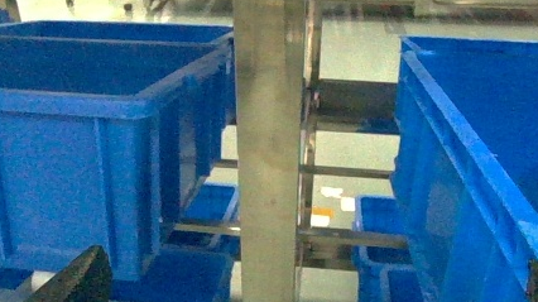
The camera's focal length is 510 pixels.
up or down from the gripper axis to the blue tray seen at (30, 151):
Down
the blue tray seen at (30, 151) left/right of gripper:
Left
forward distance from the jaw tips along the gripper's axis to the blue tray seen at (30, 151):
29.3 cm
